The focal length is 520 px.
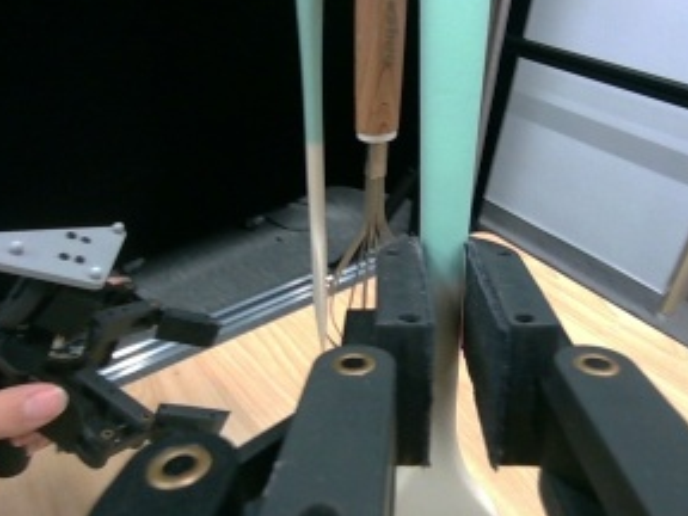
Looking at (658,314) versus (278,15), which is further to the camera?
(658,314)

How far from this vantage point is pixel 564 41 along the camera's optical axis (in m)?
1.42

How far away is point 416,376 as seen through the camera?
3.01 inches

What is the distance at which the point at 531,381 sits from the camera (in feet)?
0.24

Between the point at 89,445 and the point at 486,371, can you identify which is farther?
the point at 89,445

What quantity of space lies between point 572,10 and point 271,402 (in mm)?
1407

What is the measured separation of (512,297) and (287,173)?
1605 mm

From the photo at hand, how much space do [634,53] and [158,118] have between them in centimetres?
121.8

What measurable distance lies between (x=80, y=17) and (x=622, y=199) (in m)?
1.42

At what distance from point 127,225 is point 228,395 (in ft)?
3.47

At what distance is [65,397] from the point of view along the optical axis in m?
0.28

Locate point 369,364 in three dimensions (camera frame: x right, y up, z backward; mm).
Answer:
(4, -14, -70)

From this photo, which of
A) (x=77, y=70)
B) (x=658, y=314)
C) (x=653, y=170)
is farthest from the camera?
(x=658, y=314)

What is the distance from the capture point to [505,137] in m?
1.71

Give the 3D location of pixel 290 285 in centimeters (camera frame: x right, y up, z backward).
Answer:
(-15.2, -8.0, -154.9)

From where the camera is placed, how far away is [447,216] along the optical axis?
0.310 ft

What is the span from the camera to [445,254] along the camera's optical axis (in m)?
0.10

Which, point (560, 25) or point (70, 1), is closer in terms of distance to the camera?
point (70, 1)

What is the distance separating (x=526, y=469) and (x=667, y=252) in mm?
1252

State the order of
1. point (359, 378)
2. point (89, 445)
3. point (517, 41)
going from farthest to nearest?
point (517, 41) > point (89, 445) > point (359, 378)

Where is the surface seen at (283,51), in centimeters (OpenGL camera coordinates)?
(-16.0, 55.9, -141.4)

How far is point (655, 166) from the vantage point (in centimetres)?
132.6

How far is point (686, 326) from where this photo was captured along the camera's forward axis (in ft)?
4.62
